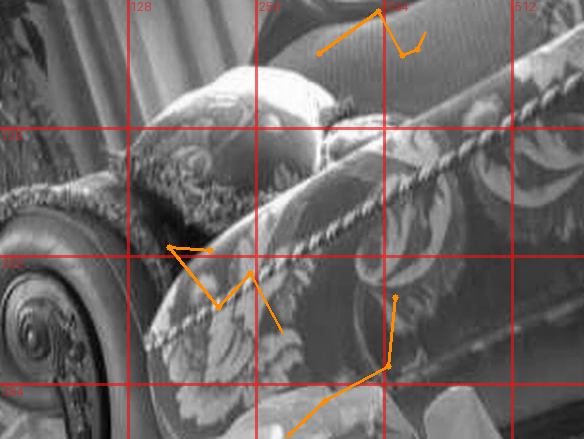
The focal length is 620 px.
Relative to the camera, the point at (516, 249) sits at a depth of 654 millimetres.
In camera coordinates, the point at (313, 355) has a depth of 742 millimetres.
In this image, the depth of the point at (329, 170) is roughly 789 millimetres.
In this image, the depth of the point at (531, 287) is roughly 649 millimetres.
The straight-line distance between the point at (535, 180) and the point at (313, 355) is 295 millimetres.
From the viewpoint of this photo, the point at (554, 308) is 646 millimetres away.
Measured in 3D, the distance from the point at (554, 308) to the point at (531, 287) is 29 millimetres.
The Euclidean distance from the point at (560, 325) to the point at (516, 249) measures 79 millimetres.
